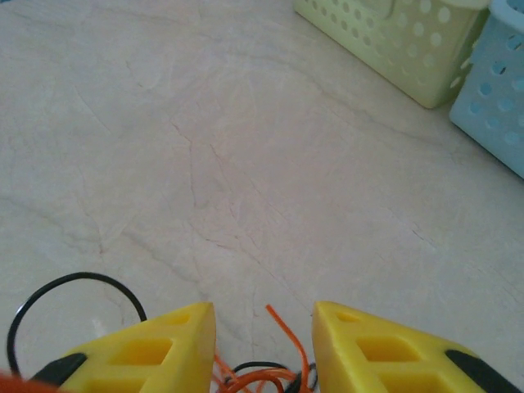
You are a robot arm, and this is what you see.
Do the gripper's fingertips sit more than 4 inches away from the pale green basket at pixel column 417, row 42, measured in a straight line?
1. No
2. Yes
2
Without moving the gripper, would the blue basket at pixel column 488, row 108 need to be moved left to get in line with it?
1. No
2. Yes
2
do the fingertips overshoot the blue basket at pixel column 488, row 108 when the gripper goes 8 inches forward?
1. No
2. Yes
2
